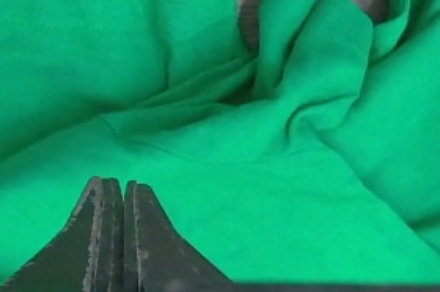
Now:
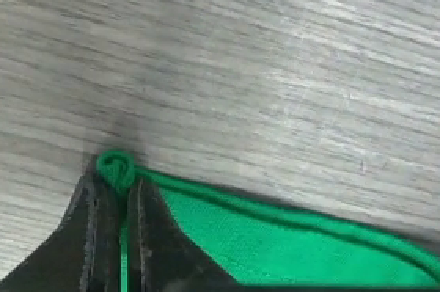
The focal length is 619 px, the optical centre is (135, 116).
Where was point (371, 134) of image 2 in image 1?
out of view
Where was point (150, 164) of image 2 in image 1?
out of view
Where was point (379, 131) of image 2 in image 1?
out of view
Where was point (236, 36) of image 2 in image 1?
out of view
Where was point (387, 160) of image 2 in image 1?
out of view
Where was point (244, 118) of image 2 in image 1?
out of view
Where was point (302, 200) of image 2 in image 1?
out of view
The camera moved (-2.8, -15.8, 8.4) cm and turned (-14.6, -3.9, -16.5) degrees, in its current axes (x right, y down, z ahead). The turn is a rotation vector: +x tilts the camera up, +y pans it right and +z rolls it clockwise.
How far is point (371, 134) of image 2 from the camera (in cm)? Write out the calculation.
Same point in image 1: out of view, so can't triangulate
Depth by eye ≈ 14.6 cm
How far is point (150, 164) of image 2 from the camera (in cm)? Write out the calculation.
Same point in image 1: out of view, so can't triangulate
Depth by eye ≈ 14.8 cm
